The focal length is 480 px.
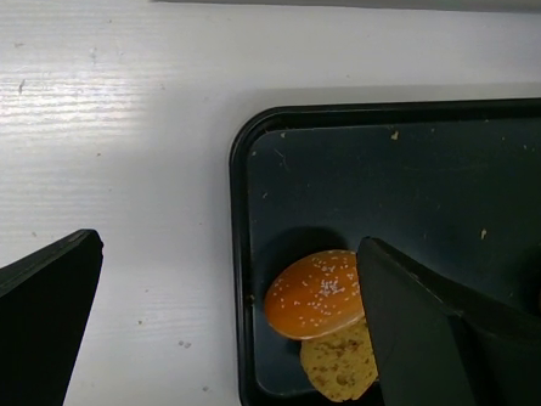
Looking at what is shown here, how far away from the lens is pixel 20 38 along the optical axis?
292 millimetres

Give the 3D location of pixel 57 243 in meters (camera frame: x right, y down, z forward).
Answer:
(-0.058, 0.011, 0.128)

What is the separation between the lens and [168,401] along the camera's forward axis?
36.2 cm

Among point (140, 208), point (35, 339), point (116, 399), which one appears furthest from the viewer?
point (116, 399)

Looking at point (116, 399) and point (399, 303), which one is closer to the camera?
point (399, 303)

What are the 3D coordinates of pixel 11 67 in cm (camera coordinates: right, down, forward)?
(-16.6, -8.7, 29.4)

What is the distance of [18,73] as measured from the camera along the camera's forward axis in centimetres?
29.6

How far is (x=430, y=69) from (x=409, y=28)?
3.5cm

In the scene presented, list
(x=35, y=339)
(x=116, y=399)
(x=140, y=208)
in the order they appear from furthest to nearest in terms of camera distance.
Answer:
(x=116, y=399) > (x=140, y=208) > (x=35, y=339)

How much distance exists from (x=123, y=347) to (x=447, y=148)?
286 millimetres

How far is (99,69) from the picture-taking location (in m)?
0.307

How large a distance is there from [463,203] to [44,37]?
32.9 centimetres

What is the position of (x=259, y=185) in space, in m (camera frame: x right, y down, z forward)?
(-0.008, -0.013, 0.345)

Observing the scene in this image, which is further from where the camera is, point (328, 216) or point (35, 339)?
point (328, 216)

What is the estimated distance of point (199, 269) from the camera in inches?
13.69

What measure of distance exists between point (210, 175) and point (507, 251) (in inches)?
9.96

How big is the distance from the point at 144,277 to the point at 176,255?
28mm

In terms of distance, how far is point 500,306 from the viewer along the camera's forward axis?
9.2 cm

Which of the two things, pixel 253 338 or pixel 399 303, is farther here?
pixel 253 338

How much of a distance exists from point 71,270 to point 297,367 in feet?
0.938

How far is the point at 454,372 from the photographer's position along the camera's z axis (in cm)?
8.5

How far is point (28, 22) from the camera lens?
29.2 centimetres

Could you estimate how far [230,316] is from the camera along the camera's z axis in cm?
36.0
